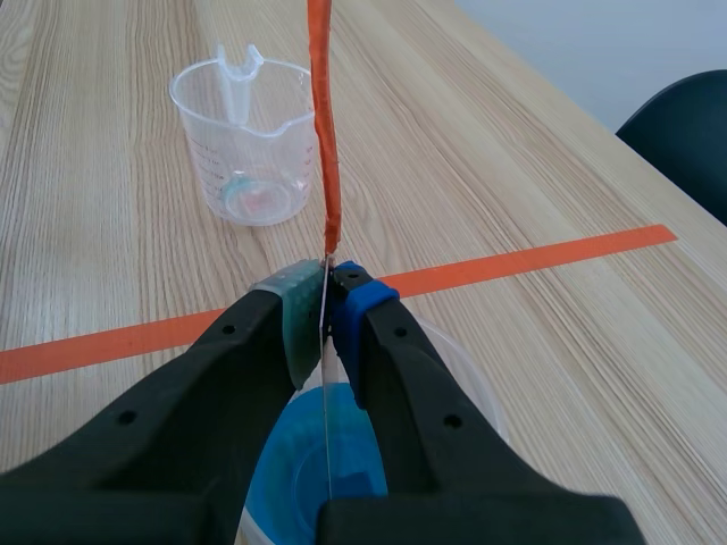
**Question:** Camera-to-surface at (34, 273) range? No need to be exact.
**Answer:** ~272 mm

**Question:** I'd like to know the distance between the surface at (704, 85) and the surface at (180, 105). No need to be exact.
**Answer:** ~551 mm

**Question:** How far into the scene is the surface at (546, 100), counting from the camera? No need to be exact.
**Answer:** ~520 mm

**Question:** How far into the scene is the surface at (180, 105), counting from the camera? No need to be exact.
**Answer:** ~251 mm

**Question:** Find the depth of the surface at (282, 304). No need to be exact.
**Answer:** ~101 mm

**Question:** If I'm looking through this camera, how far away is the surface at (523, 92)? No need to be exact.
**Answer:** ~525 mm

